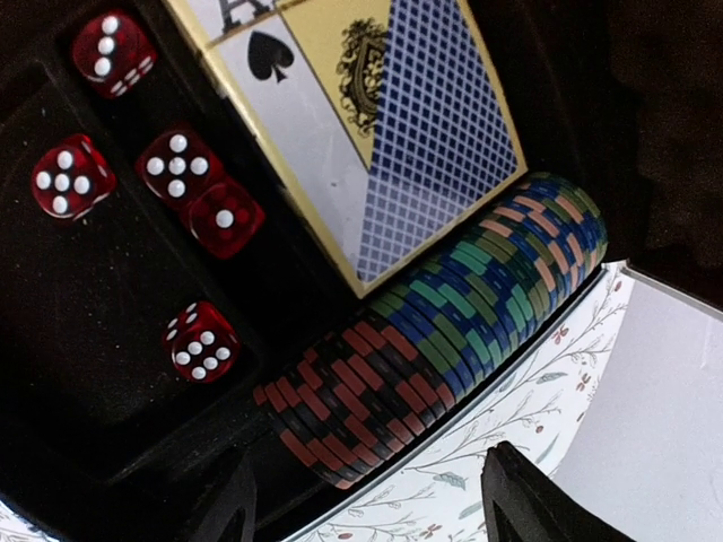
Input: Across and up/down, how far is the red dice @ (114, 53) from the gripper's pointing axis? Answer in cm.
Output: Left 5.5 centimetres; up 10.3 centimetres.
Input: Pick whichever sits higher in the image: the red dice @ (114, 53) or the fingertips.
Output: The red dice @ (114, 53).
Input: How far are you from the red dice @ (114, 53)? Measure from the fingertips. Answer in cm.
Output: 11.7 centimetres.
